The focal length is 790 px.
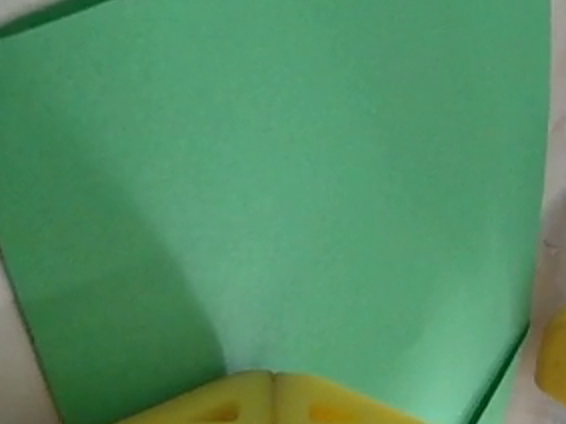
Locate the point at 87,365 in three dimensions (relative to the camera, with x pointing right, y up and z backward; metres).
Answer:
(-0.019, -0.015, -0.077)

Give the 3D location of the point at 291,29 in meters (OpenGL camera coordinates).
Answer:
(0.001, 0.021, -0.088)

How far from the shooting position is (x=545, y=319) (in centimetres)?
18.8

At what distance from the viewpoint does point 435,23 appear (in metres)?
0.11

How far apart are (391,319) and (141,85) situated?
0.07 meters

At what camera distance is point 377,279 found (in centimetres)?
11.7

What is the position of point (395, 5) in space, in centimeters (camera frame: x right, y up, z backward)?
(1.5, 2.8, -10.3)

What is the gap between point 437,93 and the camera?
11.8cm

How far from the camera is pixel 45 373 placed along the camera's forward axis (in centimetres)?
7.4

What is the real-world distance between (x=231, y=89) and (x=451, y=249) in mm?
65

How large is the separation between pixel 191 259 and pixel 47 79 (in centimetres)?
2.7

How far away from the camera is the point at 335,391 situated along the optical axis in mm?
88

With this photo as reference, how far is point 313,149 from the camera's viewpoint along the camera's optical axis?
3.82 inches

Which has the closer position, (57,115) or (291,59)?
(57,115)

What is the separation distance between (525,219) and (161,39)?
0.11 meters

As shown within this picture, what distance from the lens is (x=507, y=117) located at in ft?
0.46

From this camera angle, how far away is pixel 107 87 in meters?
0.07

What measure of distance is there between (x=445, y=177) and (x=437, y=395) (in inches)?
1.63

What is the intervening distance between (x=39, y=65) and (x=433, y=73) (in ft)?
0.22

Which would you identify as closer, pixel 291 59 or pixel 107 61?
pixel 107 61
